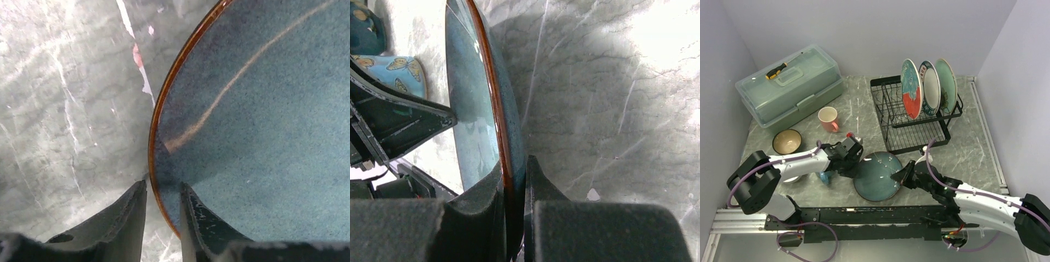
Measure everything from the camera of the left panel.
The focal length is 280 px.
Under 12 cm from my fingertips to the plate at column 300, row 128? (Y/N)
Y
